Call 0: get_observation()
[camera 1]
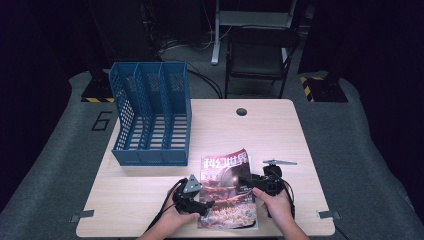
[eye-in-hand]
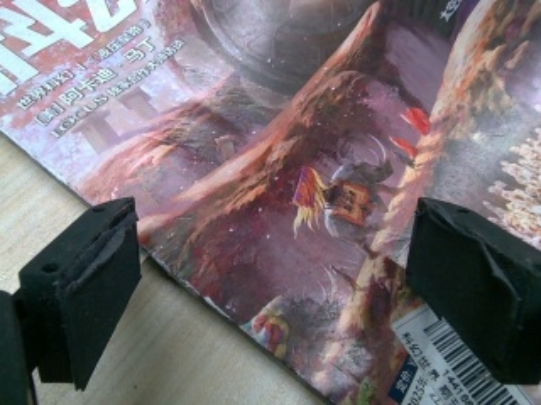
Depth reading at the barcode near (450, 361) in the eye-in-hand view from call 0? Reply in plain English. The camera sees the barcode near (450, 361) in the eye-in-hand view from call 0 at a depth of 3.8 inches.
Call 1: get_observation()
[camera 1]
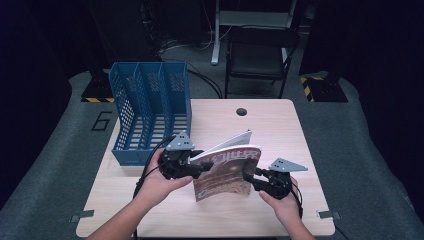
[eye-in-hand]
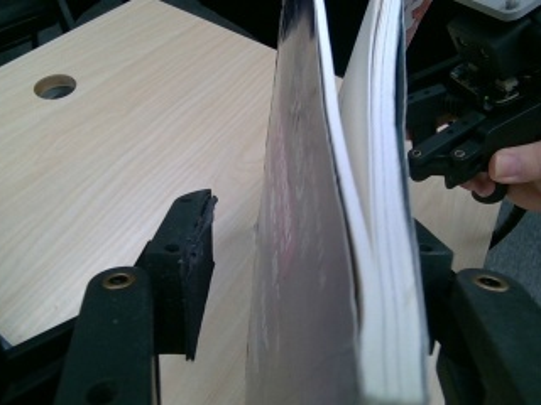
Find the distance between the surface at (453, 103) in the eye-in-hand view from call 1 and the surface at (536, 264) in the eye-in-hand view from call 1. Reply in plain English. The Euclidean distance from the surface at (453, 103) in the eye-in-hand view from call 1 to the surface at (536, 264) in the eye-in-hand view from call 1 measures 46.0 inches.
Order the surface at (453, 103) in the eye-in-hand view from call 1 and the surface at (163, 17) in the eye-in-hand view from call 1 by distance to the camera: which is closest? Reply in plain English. Of the surface at (453, 103) in the eye-in-hand view from call 1 and the surface at (163, 17) in the eye-in-hand view from call 1, the camera is closer to the surface at (453, 103) in the eye-in-hand view from call 1.
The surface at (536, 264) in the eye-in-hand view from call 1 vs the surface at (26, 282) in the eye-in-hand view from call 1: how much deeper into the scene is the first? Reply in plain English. Taking the surface at (26, 282) in the eye-in-hand view from call 1 as the reference, the surface at (536, 264) in the eye-in-hand view from call 1 is farther away by 34.0 inches.
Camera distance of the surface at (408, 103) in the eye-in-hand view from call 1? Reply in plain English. From where the picture was taken, the surface at (408, 103) in the eye-in-hand view from call 1 is about 10.0 inches away.
